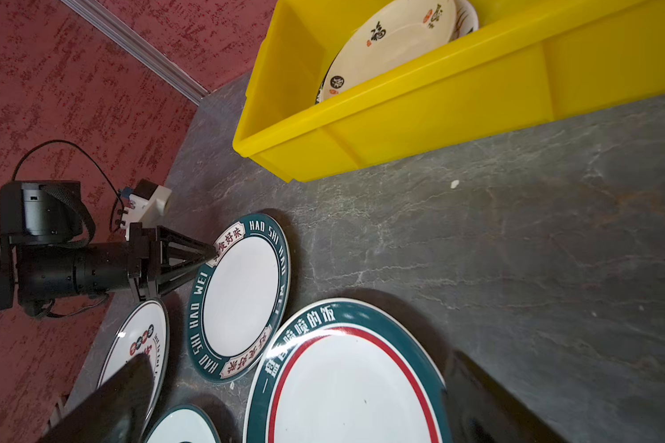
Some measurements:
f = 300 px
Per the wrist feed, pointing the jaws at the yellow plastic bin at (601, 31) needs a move up.
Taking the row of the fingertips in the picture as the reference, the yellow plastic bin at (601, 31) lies above it.
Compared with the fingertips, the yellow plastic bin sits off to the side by 6.1 in to the right.
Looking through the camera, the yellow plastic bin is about 6.0 in away.
